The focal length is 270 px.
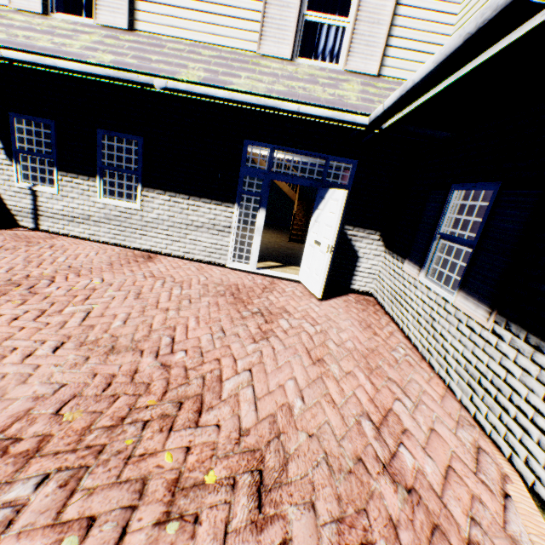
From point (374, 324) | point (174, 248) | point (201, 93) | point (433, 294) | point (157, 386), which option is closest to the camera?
point (157, 386)

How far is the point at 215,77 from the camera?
475 cm

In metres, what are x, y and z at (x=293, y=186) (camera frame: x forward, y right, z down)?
(15.68, 1.20, -4.97)

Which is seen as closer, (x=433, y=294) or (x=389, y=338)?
(x=433, y=294)

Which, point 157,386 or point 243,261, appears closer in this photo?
point 157,386

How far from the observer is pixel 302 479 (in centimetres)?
205

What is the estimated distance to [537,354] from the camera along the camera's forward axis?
8.07ft

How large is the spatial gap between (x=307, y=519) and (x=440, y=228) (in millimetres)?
4222

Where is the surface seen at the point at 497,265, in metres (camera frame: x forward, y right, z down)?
(3.07, 2.54, -0.08)

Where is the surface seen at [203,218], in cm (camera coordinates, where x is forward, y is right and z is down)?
(650, -166, -129)

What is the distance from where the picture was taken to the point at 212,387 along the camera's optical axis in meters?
2.77

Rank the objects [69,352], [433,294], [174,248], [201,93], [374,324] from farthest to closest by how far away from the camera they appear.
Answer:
[174,248] → [374,324] → [201,93] → [433,294] → [69,352]

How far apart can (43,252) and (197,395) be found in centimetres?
504

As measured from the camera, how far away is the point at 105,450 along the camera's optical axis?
1.95 meters

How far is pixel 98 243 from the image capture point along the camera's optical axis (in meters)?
6.79

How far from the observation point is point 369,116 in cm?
460

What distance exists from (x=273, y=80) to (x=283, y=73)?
0.38m

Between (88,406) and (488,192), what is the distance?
7817mm

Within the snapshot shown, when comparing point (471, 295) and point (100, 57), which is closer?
point (471, 295)

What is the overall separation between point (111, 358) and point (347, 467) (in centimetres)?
250

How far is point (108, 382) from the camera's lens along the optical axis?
101 inches

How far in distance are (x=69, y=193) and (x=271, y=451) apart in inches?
288

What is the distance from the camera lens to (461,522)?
6.48ft
